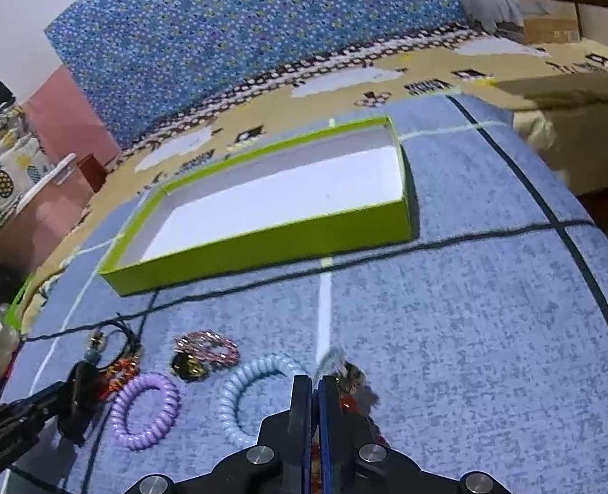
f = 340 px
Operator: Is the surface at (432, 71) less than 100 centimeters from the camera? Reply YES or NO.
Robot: YES
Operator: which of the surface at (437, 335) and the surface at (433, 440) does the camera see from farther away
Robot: The surface at (437, 335) is further.
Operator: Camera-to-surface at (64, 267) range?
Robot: Around 65.2 centimeters.
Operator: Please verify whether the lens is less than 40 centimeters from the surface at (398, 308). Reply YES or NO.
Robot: YES
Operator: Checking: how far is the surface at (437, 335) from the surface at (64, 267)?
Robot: approx 79.4 centimeters
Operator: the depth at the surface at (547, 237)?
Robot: That's 17.2 centimeters.
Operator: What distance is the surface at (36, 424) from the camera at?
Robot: Looks like 15.5 centimeters.
